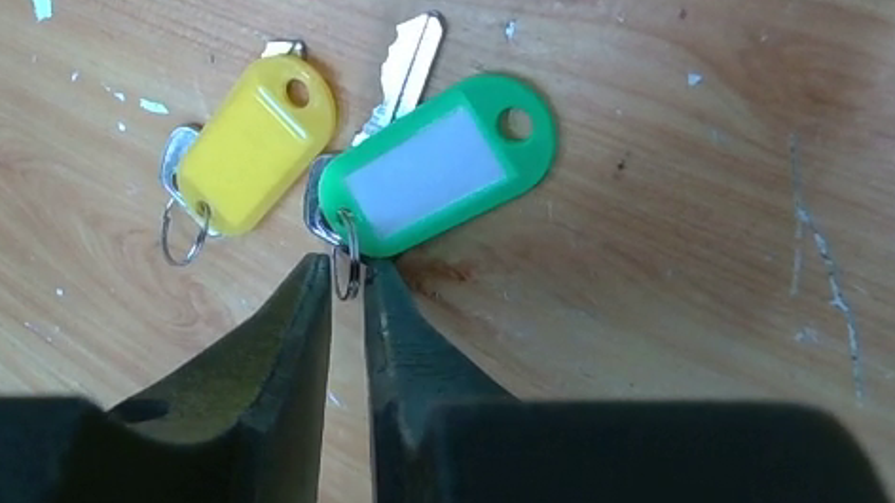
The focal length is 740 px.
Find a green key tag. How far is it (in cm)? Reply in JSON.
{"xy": [450, 160], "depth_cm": 12.7}
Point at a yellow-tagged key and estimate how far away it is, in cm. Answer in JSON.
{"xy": [273, 126], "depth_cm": 14.7}
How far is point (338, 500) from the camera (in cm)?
18.2
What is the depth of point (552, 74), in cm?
12.1
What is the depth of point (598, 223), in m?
0.125
